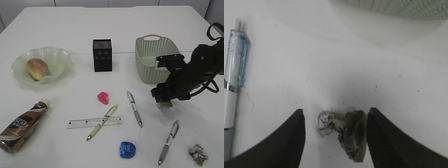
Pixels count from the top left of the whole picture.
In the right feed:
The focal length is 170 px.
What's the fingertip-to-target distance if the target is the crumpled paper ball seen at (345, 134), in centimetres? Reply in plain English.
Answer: Distance from the claw tips to the crumpled paper ball seen at (345, 134) is estimated at 1.6 centimetres.
